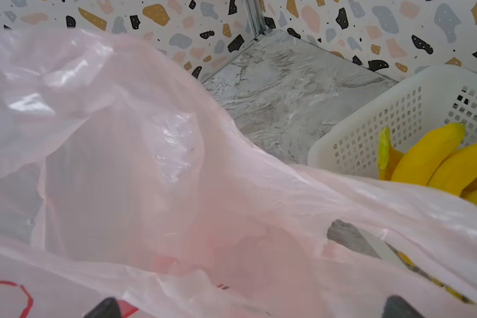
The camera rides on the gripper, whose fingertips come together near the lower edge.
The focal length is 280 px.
Distance of the white basket at (398, 123) from the gripper fingertips? (Unit: inches)
Answer:
16.2 inches
